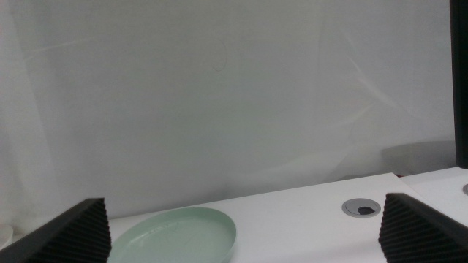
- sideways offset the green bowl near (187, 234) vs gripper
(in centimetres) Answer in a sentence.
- Taken left-right from the claw, the green bowl is located 7.6 centimetres left.
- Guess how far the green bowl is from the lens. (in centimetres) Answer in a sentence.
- From where the picture was taken, the green bowl is about 50.7 centimetres away.
